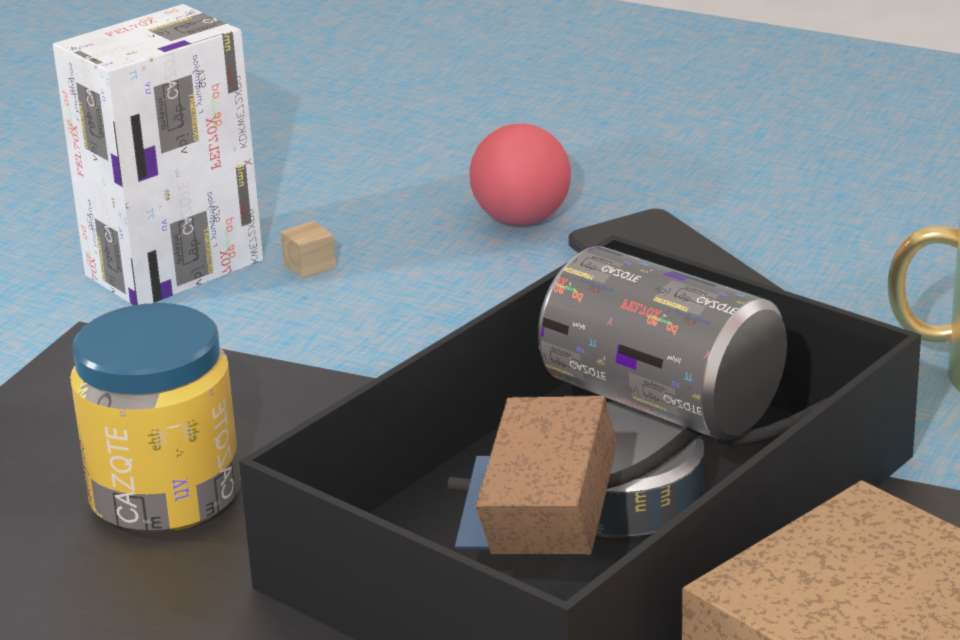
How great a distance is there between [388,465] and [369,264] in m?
0.280

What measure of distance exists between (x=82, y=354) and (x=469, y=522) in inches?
8.56

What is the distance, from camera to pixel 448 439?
116.6 cm

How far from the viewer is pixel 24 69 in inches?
67.12

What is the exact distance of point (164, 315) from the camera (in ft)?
3.697

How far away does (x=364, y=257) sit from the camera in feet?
4.578

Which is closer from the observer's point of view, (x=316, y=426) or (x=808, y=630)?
(x=808, y=630)

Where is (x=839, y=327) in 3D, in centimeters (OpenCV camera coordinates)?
(19.1, 0.4, 115.5)

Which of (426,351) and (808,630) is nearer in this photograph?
(808,630)

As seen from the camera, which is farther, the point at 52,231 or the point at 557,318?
the point at 52,231

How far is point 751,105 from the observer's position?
1.588 metres

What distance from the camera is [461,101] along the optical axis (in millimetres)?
1615

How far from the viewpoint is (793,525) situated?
1.006 metres

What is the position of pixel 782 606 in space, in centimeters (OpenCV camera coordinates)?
(13.3, 12.6, 95.2)

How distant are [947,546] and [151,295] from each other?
0.563 metres

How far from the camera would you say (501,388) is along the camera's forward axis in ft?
3.908

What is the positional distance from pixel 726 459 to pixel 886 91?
53.0 cm
